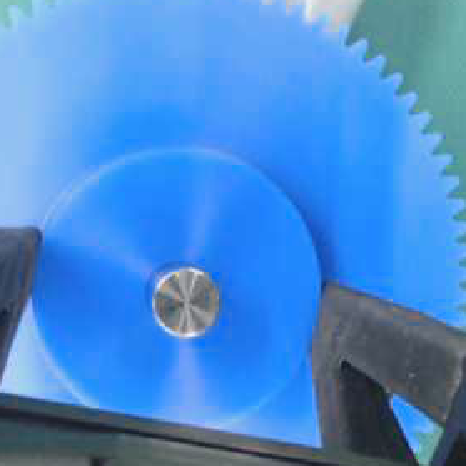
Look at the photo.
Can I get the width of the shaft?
11 millimeters

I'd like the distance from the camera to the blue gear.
178 millimeters

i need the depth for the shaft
181 millimeters

